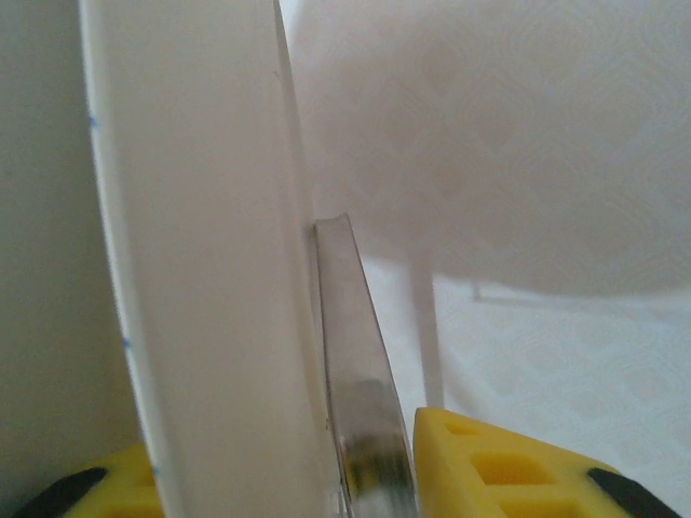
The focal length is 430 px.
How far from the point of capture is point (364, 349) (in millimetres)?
135

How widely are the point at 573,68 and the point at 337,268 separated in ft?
0.530

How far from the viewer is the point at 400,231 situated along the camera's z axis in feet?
1.088

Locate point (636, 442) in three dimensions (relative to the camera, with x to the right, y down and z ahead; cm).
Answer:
(21.3, 13.2, 30.7)

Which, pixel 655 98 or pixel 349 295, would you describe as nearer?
pixel 349 295

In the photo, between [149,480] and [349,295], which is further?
[349,295]

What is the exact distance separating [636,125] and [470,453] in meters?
0.218

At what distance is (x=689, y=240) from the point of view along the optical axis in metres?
0.226

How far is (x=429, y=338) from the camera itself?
372 millimetres

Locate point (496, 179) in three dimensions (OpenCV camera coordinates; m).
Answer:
(0.095, -0.052, 0.268)

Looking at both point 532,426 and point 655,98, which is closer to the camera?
point 655,98

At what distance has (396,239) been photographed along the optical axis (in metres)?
0.337

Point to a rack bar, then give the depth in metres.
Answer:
[356,356], 0.131 metres

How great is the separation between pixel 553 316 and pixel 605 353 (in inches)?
1.60

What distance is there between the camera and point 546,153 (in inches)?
9.60

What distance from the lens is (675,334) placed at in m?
0.254

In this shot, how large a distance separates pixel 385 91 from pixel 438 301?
16.7cm

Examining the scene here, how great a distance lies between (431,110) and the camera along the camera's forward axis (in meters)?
0.268
